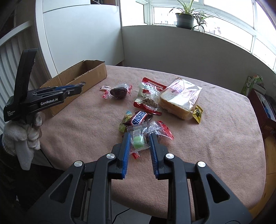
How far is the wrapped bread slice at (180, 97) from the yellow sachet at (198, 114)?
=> 6.0 centimeters
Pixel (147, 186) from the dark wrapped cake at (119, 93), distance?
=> 22.4 centimeters
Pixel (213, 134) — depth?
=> 18.5 centimeters
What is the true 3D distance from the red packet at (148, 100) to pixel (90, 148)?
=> 16.8 centimeters
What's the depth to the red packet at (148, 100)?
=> 25.3 centimeters
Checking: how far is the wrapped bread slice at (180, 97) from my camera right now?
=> 22.6 centimeters
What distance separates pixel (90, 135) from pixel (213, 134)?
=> 26.7 centimeters
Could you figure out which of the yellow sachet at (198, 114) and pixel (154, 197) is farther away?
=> the yellow sachet at (198, 114)
